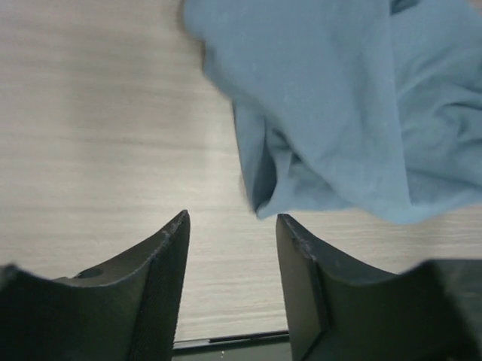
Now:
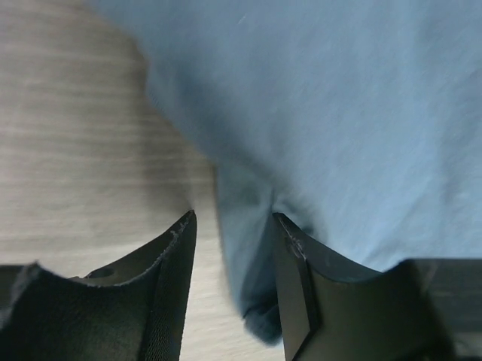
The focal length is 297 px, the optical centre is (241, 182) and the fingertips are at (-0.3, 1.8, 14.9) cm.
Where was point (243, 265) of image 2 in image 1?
[253, 172]
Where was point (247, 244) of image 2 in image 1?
[254, 156]
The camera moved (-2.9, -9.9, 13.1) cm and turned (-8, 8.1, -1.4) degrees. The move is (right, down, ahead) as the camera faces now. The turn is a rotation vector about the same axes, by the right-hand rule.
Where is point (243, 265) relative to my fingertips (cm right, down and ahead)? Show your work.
Match in image 1: (253, 172)
Lens distortion: small
Corrected for the turn = (253, 172) rotated by (8, -8.1, 1.4) degrees = (211, 130)
Parallax in y = 130 - 265 = -135 px
Pixels from centre = 130 - 182 = -52 px
Depth = (focal length * move down - pixels from centre * move ahead) / parallax = (297 * (-9.9) - (-52) * 13.1) / (-135) = (-2940.3 - (-681.2)) / (-135) = -2259.1 / (-135) = 16.7 cm
Right of the camera = (x - centre x) * depth / focal length = (243 - 241) * 16.7 / 297 = 0.1 cm
Down from the camera = (y - centre y) * depth / focal length = (265 - 182) * 16.7 / 297 = 4.7 cm
Offset = (right, down, depth) - fingertips = (0.1, 4.7, 16.7) - (-0.3, 1.8, 14.9) = (0.4, 2.9, 1.8) cm
Between the fingers? no
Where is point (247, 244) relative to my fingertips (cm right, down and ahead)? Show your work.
Match in image 1: (254, 156)
Lens distortion: small
Corrected for the turn = (254, 156) rotated by (8, -8.1, 1.4) degrees = (213, 113)
Parallax in y = 113 - 244 = -131 px
Pixels from centre = 113 - 182 = -69 px
Depth = (focal length * move down - pixels from centre * move ahead) / parallax = (297 * (-9.9) - (-69) * 13.1) / (-131) = (-2940.3 - (-903.9)) / (-131) = -2036.4 / (-131) = 15.5 cm
Right of the camera = (x - centre x) * depth / focal length = (247 - 241) * 15.5 / 297 = 0.3 cm
Down from the camera = (y - centre y) * depth / focal length = (244 - 182) * 15.5 / 297 = 3.2 cm
Offset = (right, down, depth) - fingertips = (0.3, 3.2, 15.5) - (-0.3, 1.8, 14.9) = (0.6, 1.4, 0.6) cm
Between the fingers? maybe
